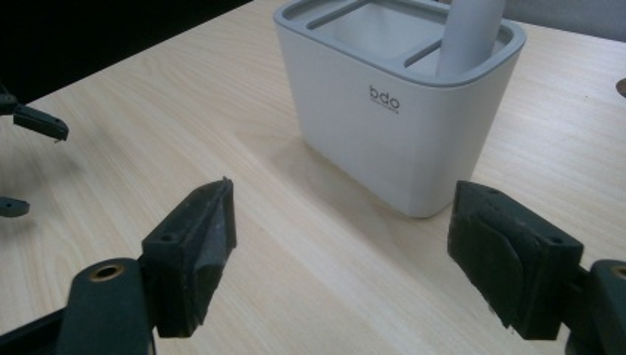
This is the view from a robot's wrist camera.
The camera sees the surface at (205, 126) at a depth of 33.2 cm.
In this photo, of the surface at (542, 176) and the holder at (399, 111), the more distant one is the surface at (542, 176).
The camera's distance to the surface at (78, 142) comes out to 34.1 cm.
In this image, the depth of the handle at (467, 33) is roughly 14.7 cm.
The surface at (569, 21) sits 154.5 cm from the camera.
